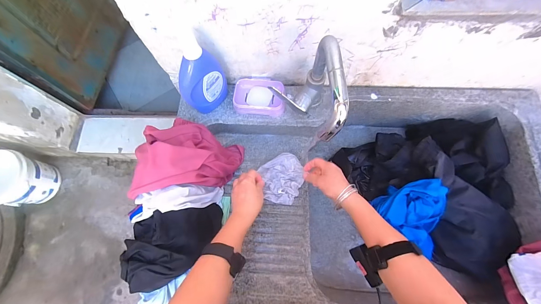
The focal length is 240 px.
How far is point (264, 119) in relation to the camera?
604mm

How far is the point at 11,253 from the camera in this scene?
1338 mm

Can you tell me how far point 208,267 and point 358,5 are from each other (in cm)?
49.9

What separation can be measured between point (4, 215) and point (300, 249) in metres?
1.793

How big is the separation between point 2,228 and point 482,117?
229.8cm

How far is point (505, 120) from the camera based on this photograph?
602mm

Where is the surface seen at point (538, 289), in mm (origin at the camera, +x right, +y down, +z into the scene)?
(491, 251, 441)

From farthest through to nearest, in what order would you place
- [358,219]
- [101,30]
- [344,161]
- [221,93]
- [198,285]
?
1. [101,30]
2. [344,161]
3. [221,93]
4. [358,219]
5. [198,285]

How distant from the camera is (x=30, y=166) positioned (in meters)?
1.246

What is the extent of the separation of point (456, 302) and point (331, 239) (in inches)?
14.41

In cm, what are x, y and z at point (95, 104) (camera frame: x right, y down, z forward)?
(-101.0, -27.6, 138.9)

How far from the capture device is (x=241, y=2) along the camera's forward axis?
0.413 meters

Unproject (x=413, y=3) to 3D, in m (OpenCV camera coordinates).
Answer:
(0.238, -0.247, 0.401)

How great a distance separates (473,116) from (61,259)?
6.274 feet

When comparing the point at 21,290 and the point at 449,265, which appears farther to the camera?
the point at 21,290

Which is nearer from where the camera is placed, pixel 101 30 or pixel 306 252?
pixel 306 252

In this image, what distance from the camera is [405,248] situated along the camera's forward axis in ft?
1.225

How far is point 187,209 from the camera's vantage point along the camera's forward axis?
0.485 metres

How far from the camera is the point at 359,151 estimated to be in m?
0.687

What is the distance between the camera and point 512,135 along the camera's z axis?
23.38 inches

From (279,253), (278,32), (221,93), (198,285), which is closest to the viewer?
(198,285)

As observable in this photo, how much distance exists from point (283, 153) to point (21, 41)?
1192 mm

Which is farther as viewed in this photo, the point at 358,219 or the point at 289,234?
the point at 289,234
